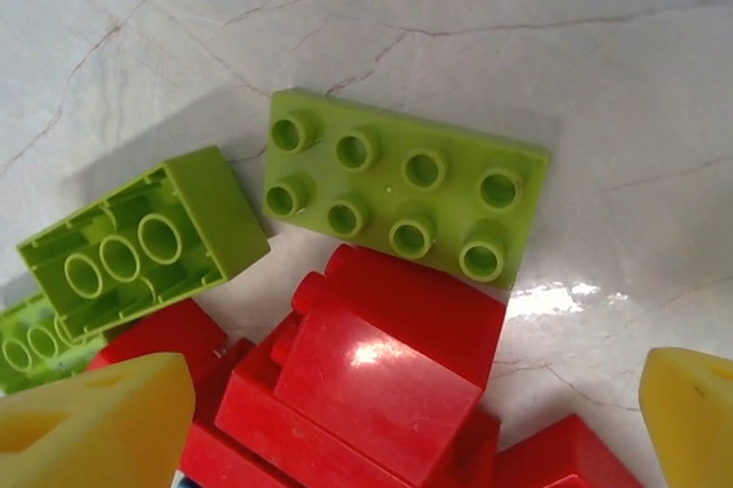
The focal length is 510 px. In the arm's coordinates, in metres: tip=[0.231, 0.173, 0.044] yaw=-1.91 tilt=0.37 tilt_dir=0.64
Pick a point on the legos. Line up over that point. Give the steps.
Legos: pixel (387, 377)
Spot straight below the gripper: (423, 358)
Gap right in the picture ≈ -0.007 m
Gap up in the picture ≈ -0.006 m
Picture right, in the arm's axes = (cos(yaw), sin(yaw)) = (cos(-1.91), sin(-1.91)) = (-0.333, -0.943)
Picture up, in the arm's axes = (-sin(yaw), cos(yaw)) = (0.943, -0.333)
Move = gap right × picture right + gap up × picture up = -0.007 × (-0.333, -0.943) + (-0.006) × (0.943, -0.333) = (-0.003, 0.009) m
Target = tip + move = (0.231, 0.173) + (-0.003, 0.009) = (0.228, 0.182) m
Length of the move = √((-0.003)² + 0.009²) = 0.009 m
Already lined up (within 0.02 m)? 0.009 < 0.02, so yes
